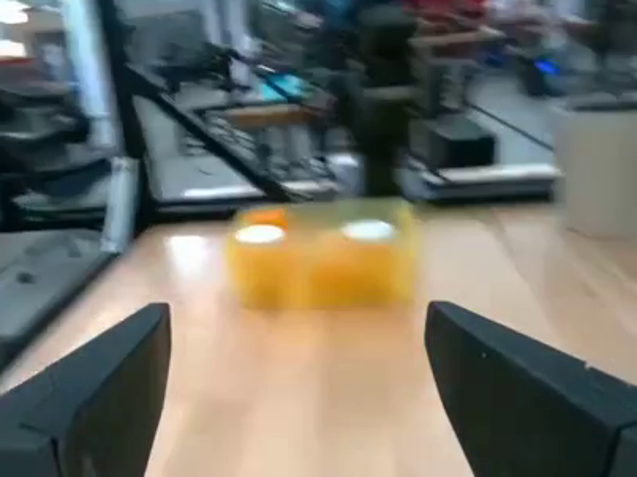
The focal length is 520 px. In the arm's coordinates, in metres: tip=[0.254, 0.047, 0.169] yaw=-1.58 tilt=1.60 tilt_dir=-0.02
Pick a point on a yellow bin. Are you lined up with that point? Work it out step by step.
Yellow bin: at (321, 264)
Spot straight below the gripper: below the image
Error right in the image ≈ 0.033 m
Error up in the image ≈ 0.352 m
Image right, in the arm's axes = (cos(yaw), sin(yaw)) = (cos(-1.58), sin(-1.58)) = (-0.009, -1.000)
Image up, in the arm's axes = (-sin(yaw), cos(yaw)) = (1.000, -0.009)
Move = error right × image right + error up × image up = 0.033 × (-0.009, -1.000) + 0.352 × (1.000, -0.009) = (0.352, -0.036) m
Target = tip + move = (0.254, 0.047) + (0.352, -0.036) = (0.606, 0.011) m
Length of the move = √(0.352² + (-0.036)²) = 0.354 m
Lined up (within 0.02 m)? 0.354 ≥ 0.02, so no
